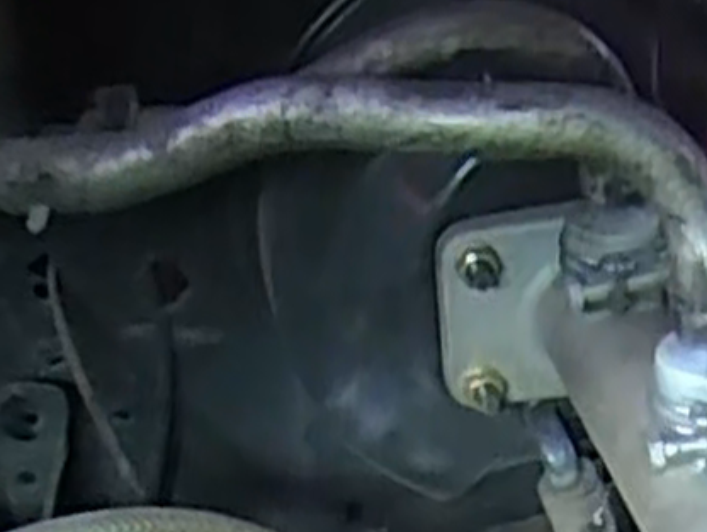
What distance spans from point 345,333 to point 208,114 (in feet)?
0.47

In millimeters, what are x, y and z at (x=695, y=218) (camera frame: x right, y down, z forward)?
(76, -10, 295)

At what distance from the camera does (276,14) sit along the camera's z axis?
53.0cm

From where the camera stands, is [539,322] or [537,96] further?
[539,322]

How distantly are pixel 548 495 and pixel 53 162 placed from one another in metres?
0.21

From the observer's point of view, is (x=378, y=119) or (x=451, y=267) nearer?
(x=378, y=119)

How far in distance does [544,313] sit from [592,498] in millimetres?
66

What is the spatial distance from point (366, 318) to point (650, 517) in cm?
13.6

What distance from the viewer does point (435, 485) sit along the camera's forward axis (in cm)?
46.5

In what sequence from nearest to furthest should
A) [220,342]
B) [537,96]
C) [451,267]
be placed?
[537,96] → [451,267] → [220,342]

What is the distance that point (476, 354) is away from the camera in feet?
1.41

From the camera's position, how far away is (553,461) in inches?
17.53

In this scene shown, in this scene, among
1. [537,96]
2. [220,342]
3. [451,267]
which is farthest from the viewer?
[220,342]

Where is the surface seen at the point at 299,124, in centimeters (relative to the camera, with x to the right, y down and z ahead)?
(-1.2, -3.1, 30.2)

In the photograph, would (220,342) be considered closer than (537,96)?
No

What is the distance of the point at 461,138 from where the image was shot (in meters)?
0.29

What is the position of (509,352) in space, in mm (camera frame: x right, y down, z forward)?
(50, 28, 431)

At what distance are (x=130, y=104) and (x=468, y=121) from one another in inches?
4.47

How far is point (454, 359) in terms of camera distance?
431 mm

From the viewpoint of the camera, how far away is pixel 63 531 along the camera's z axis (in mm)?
345

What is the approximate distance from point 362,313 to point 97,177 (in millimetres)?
134

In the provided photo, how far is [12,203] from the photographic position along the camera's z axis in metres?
0.33

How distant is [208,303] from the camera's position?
2.103ft
